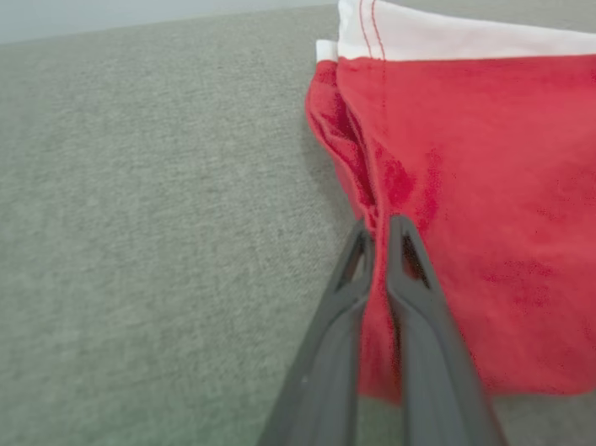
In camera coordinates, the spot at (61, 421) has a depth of 9 cm.
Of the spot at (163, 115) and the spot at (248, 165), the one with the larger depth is the spot at (163, 115).
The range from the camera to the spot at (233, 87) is 17 cm.
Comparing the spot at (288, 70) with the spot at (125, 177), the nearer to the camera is the spot at (125, 177).
